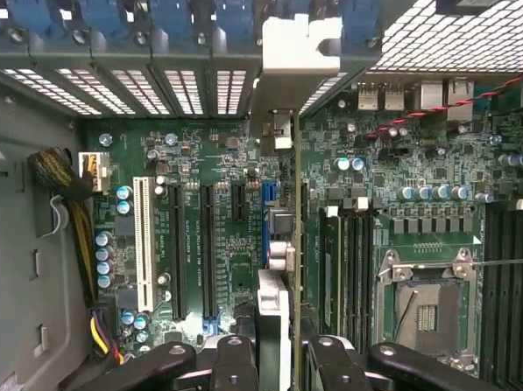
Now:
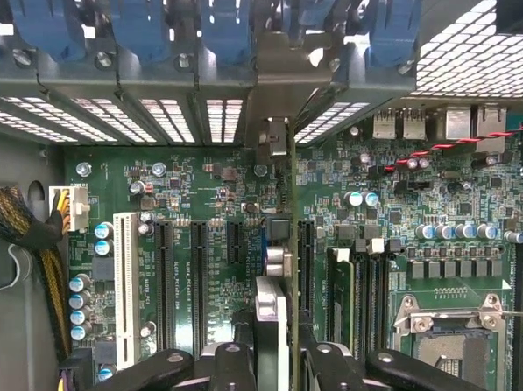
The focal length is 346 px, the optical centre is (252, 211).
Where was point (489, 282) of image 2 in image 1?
[461, 238]
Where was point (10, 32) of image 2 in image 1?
[69, 17]
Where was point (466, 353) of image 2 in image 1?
[441, 300]
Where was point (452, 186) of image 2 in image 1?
[429, 153]
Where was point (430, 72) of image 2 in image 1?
[401, 48]
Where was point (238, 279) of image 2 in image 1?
[242, 235]
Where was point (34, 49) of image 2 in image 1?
[88, 30]
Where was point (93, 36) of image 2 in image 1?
[132, 19]
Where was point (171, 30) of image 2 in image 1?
[192, 14]
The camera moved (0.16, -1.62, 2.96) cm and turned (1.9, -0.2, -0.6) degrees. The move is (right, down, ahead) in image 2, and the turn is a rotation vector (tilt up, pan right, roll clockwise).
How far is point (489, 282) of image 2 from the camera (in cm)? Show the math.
Same point in image 1: (461, 238)
Lens distortion: small
With the camera's turn undone = (461, 238) rotated by (-1.9, 0.2, 0.6) degrees = (463, 252)
Disparity in y = 252 − 282 = -30 px
Pixels from centre = 252 − 211 = 41 px
Depth = (focal length × move down − pixels from centre × move ahead) ÷ disparity = (346 × (-1.62) − 41 × 2.96) ÷ (-30) = (-560.52 − 121.36) ÷ (-30) = -681.88 ÷ (-30) = 22.7 cm
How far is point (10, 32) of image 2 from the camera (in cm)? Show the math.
Same point in image 1: (69, 17)
Lens distortion: small
With the camera's turn undone = (69, 17) rotated by (-1.9, 0.2, 0.6) degrees = (76, 30)
Disparity in x = 76 − 10 = 66 px
Pixels from centre = 76 − 252 = -176 px
Depth = (focal length × move right − pixels from centre × move ahead) ÷ disparity = (346 × 0.16 − (-176) × 2.96) ÷ 66 = (55.36 − (-520.96)) ÷ 66 = 576.32 ÷ 66 = 8.7 cm
